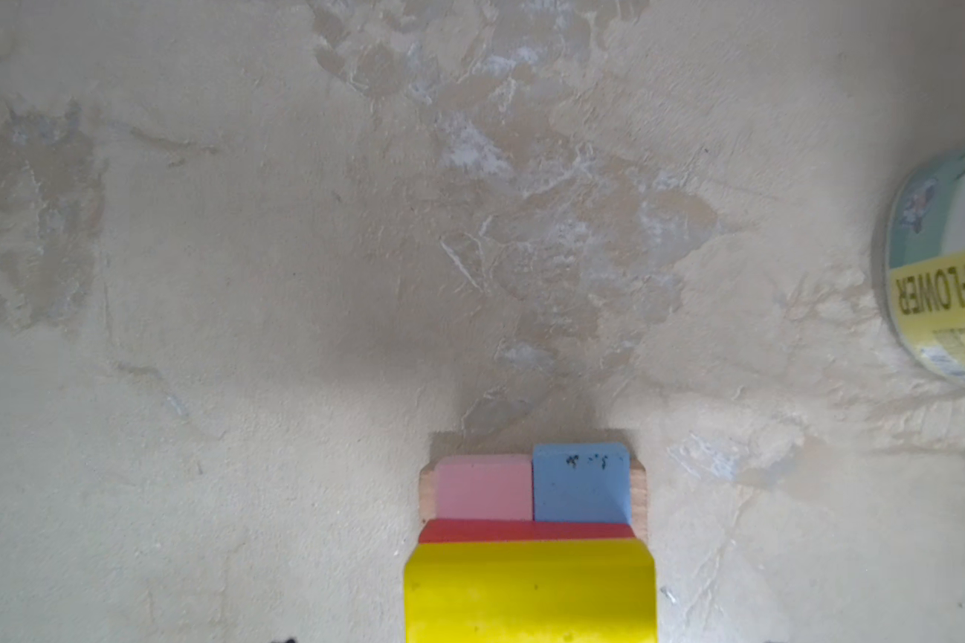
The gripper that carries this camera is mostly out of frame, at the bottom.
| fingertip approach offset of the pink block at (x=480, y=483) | 6 centimetres. |
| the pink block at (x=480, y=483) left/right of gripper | Left. |
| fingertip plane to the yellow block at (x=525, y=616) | 2 centimetres. |
